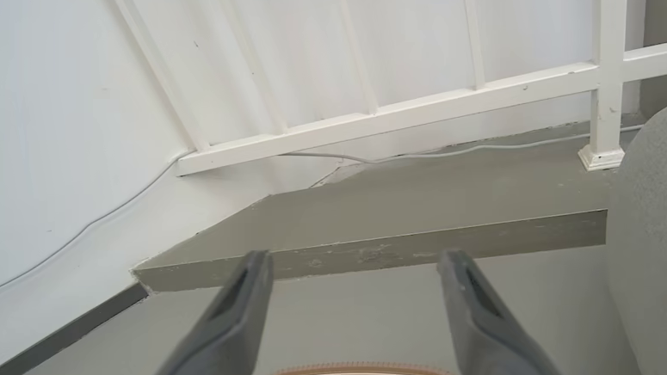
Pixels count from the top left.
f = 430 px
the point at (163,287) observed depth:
972 mm
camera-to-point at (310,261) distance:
838 mm
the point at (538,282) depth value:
653 mm
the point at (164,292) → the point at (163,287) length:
15 mm
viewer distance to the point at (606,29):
654 mm
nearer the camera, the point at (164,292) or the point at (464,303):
the point at (464,303)
